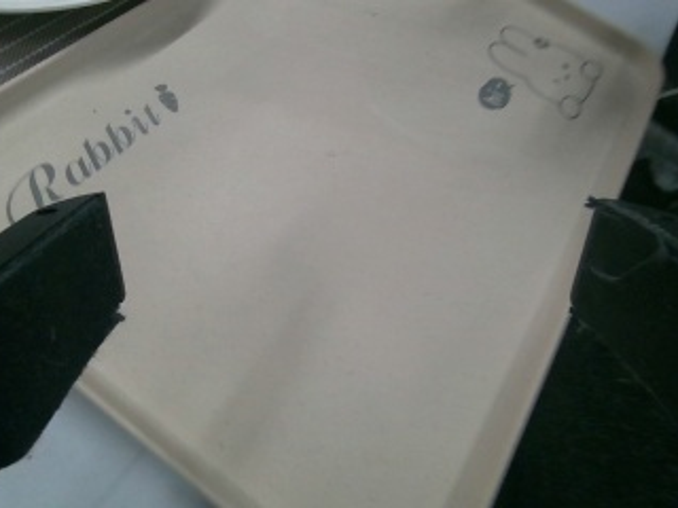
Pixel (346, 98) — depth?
25.7 centimeters
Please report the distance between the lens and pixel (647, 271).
7.2 centimeters
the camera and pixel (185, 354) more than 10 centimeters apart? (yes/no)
yes
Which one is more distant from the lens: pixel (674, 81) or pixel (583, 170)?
pixel (674, 81)
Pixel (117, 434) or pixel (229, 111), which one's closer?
pixel (117, 434)
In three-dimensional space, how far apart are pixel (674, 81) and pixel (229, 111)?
79.5 centimeters
